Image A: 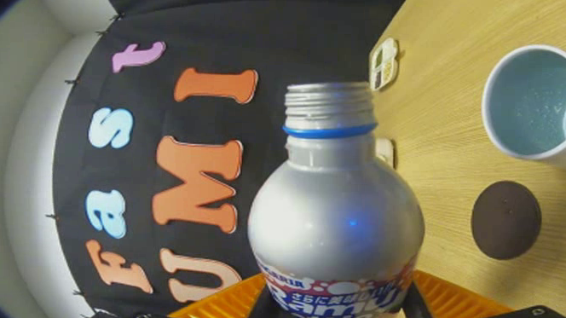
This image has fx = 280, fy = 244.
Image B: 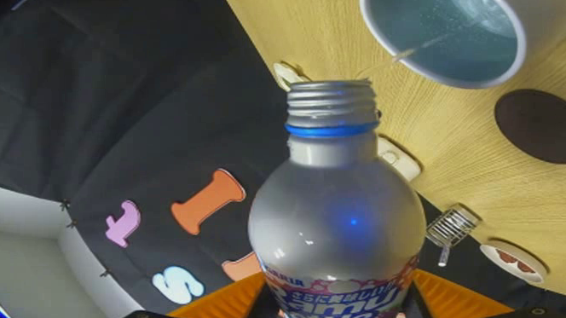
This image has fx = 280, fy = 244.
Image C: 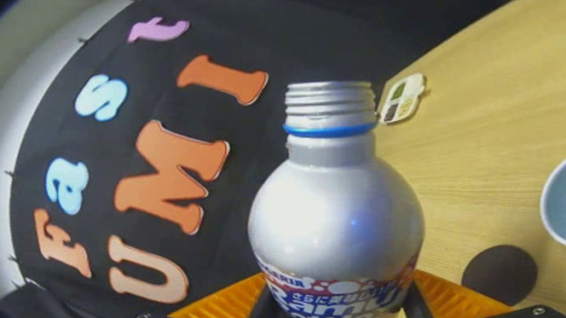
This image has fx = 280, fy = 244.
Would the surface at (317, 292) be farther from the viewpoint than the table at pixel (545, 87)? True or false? false
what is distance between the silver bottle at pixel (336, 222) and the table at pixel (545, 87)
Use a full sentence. As the crow flies, the silver bottle at pixel (336, 222) to the table at pixel (545, 87) is 266 millimetres.
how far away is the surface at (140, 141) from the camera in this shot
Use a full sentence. From the look of it, the surface at (140, 141) is 618 millimetres from the camera.
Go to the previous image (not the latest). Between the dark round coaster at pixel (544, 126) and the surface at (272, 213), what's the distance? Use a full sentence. distance from the dark round coaster at pixel (544, 126) to the surface at (272, 213) is roughly 183 millimetres
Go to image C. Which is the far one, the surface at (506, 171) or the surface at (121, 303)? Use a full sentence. Of the two, the surface at (506, 171) and the surface at (121, 303), the farther is the surface at (121, 303).
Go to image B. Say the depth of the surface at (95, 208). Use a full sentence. Along the camera's viewing axis, the surface at (95, 208) is 725 millimetres out.
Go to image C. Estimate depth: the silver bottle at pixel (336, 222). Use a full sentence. The silver bottle at pixel (336, 222) sits 73 millimetres from the camera.
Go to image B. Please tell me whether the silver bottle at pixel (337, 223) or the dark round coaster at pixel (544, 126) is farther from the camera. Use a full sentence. Between the silver bottle at pixel (337, 223) and the dark round coaster at pixel (544, 126), the greater distance from the camera belongs to the dark round coaster.
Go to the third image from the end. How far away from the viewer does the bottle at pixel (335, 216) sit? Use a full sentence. From the look of it, the bottle at pixel (335, 216) is 78 millimetres from the camera.
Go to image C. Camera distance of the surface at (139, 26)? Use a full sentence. The camera depth at the surface at (139, 26) is 618 millimetres.
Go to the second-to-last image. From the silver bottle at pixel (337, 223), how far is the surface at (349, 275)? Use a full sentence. The distance separating the silver bottle at pixel (337, 223) and the surface at (349, 275) is roughly 21 millimetres.
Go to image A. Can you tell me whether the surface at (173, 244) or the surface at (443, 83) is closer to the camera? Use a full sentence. Depth-wise, of the surface at (173, 244) and the surface at (443, 83), the nearer is the surface at (443, 83).
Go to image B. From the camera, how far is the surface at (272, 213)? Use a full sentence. The camera is separated from the surface at (272, 213) by 89 millimetres.
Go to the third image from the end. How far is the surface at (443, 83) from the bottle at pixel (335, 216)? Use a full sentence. The distance separating the surface at (443, 83) and the bottle at pixel (335, 216) is roughly 261 millimetres.
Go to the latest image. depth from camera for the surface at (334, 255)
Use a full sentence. The image puts the surface at (334, 255) at a depth of 72 millimetres.
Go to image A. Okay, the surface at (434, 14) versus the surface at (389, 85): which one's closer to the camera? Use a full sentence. Of the surface at (434, 14) and the surface at (389, 85), nearest the camera position is the surface at (434, 14).
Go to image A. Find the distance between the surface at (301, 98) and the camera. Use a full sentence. Along the camera's viewing axis, the surface at (301, 98) is 83 millimetres out.
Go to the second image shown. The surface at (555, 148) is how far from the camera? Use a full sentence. The camera's distance to the surface at (555, 148) comes out to 124 millimetres.
